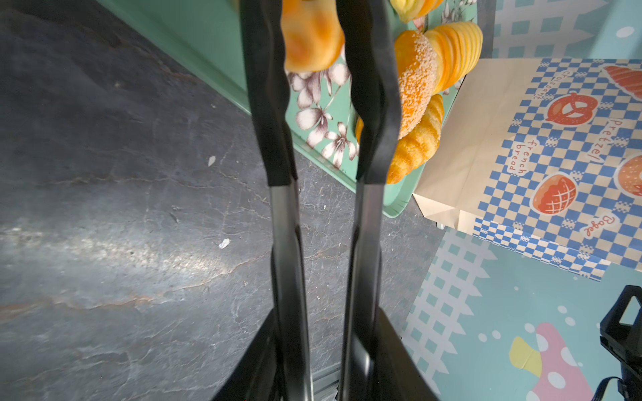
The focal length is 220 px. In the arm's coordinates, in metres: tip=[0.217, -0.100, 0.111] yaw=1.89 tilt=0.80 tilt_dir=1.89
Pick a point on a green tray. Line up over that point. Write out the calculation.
Green tray: at (192, 28)
Going straight down, the gripper lands at: (216, 222)
Gap right in the picture ≈ 0.008 m (measured in the arm's xy plane; from this camera angle, the point appears left of the landing spot)
Gap up in the picture ≈ 0.107 m
Picture right, in the arm's axes = (cos(yaw), sin(yaw)) = (cos(1.89), sin(1.89)) = (-0.314, 0.949)
Picture up, in the arm's axes = (-sin(yaw), cos(yaw)) = (-0.949, -0.314)
Move = gap right × picture right + gap up × picture up = 0.008 × (-0.314, 0.949) + 0.107 × (-0.949, -0.314) = (-0.104, -0.026) m
Goal = tip + move = (0.217, -0.100) + (-0.104, -0.026) = (0.113, -0.126) m
Distance to move = √((-0.104)² + (-0.026)²) = 0.107 m
Lined up already (within 0.02 m)? 0.107 ≥ 0.02, so no
